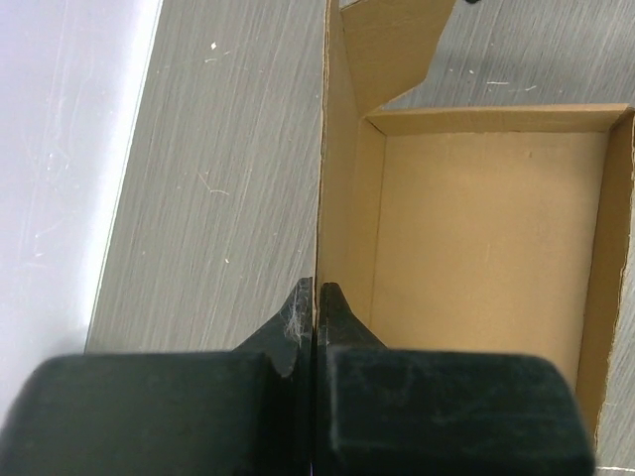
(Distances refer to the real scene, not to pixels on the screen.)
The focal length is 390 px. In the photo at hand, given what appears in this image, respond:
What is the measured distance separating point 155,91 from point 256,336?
0.520 m

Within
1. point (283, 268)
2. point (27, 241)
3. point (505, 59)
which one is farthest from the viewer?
point (27, 241)

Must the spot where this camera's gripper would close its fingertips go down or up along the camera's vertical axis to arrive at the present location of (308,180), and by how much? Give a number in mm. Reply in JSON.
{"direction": "up", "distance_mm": 80}

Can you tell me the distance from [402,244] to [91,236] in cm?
45.7

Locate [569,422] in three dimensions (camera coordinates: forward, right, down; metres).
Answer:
(0.031, 0.020, 0.015)

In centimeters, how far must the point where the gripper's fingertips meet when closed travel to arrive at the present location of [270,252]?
29.6

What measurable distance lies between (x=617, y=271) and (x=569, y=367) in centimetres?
8.9

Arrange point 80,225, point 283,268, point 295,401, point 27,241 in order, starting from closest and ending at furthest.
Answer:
point 295,401
point 283,268
point 27,241
point 80,225

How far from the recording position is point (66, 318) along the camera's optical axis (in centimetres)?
57.7

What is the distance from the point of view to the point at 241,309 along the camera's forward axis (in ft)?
1.512

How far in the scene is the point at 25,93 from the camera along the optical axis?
43.9 cm

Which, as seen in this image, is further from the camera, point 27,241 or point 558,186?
point 27,241

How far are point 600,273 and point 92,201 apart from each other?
0.598 m

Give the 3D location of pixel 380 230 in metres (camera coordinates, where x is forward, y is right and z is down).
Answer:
(0.363, 0.058, -0.009)

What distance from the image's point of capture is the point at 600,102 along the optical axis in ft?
0.984

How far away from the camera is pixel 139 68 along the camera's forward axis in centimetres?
52.2

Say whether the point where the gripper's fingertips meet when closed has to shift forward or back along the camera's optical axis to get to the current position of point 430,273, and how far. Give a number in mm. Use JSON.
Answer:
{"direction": "forward", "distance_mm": 202}

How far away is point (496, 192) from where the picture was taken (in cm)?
32.9

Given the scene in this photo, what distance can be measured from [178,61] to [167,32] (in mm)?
46

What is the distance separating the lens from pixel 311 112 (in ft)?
1.356

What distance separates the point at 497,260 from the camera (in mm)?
331

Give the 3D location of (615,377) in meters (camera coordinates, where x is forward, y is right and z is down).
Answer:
(0.300, 0.233, 0.107)

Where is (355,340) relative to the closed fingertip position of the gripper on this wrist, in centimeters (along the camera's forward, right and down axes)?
(-6.2, 1.1, 0.6)

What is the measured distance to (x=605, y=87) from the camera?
0.298 metres

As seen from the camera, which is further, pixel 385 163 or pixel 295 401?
pixel 385 163

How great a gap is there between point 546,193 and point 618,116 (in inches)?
2.79

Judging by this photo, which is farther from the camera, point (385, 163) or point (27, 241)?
point (27, 241)
